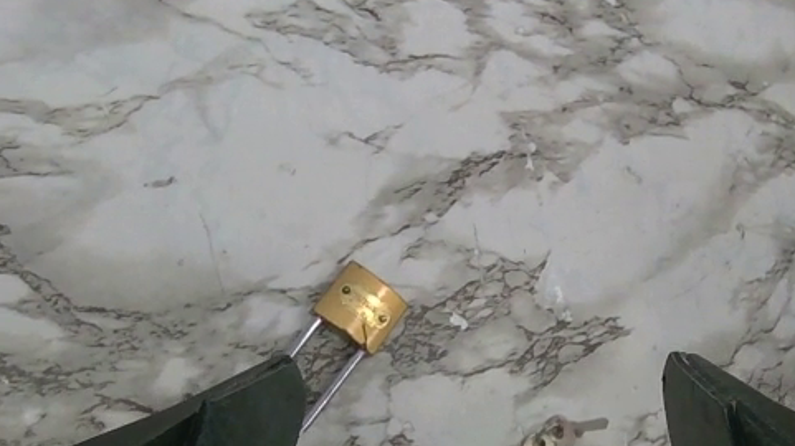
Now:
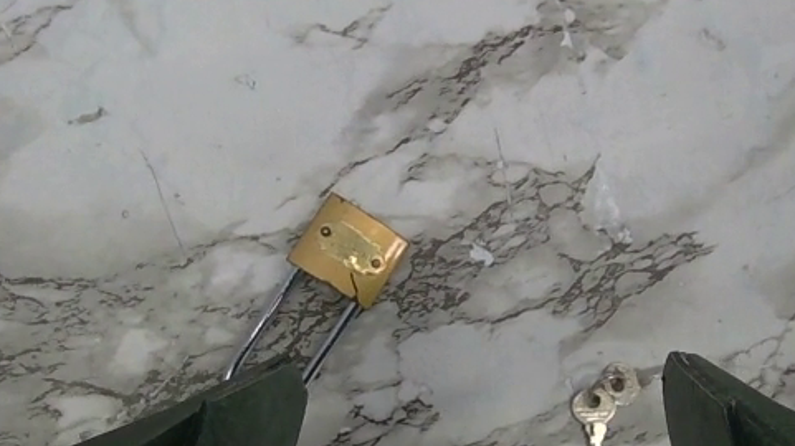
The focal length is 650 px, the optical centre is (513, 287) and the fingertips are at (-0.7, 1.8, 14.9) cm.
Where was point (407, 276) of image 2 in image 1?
[401, 333]
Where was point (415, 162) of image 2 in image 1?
[413, 244]
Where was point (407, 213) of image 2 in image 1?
[404, 283]
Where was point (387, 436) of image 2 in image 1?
out of view
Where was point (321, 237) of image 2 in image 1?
[342, 294]
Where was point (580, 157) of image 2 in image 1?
[536, 252]
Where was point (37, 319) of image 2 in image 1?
[95, 342]
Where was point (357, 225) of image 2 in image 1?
[371, 287]
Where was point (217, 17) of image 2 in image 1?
[271, 118]
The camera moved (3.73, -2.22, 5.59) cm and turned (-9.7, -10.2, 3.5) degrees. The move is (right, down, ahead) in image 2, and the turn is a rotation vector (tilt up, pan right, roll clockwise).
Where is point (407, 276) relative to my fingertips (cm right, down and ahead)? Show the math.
Same point in image 1: (401, 333)
Lens distortion: small
With the camera's turn undone = (401, 333) rotated by (9.7, 10.2, -3.5) degrees = (518, 226)
Parallax in x = 518 - 407 = 111 px
Pixels from centre = 518 - 513 = 5 px
Depth = (focal length · move right - pixels from centre · move ahead) / parallax = (650 · 3.73 - 5 · 5.59) / 111 = (2424.5 - 27.95) / 111 = 2396.55 / 111 = 21.6 cm
Right of the camera = (x - centre x) · depth / focal length = (407 - 513) · 21.6 / 650 = -3.5 cm
Down from the camera = (y - centre y) · depth / focal length = (276 - 287) · 21.6 / 650 = -0.4 cm
From the fingertips = (right, down, depth) - fingertips = (-3.5, -0.4, 21.6) - (-0.7, 1.8, 14.9) = (-2.8, -2.2, 6.7) cm
Would the fingertips close on that exact spot? no
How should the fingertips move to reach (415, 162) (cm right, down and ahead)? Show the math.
Same point in image 1: (413, 244)
Lens distortion: small
With the camera's turn undone = (413, 244) rotated by (9.7, 10.2, -3.5) degrees = (523, 135)
Parallax in x = 523 - 415 = 108 px
Pixels from centre = 523 - 513 = 10 px
Depth = (focal length · move right - pixels from centre · move ahead) / parallax = (650 · 3.73 - 10 · 5.59) / 108 = (2424.5 - 55.9) / 108 = 2368.6 / 108 = 21.9 cm
Right of the camera = (x - centre x) · depth / focal length = (415 - 513) · 21.9 / 650 = -3.3 cm
Down from the camera = (y - centre y) · depth / focal length = (162 - 287) · 21.9 / 650 = -4.2 cm
From the fingertips = (right, down, depth) - fingertips = (-3.3, -4.2, 21.9) - (-0.7, 1.8, 14.9) = (-2.6, -6.0, 7.0) cm
Would the fingertips close on that exact spot? no
